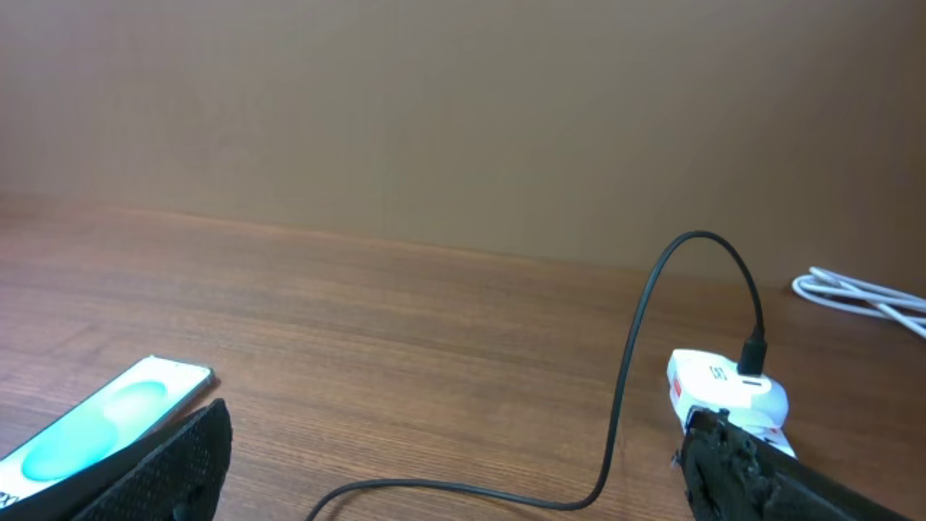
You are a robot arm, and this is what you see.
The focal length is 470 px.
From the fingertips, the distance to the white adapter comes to 289 millimeters.
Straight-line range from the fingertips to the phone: 343 millimeters.
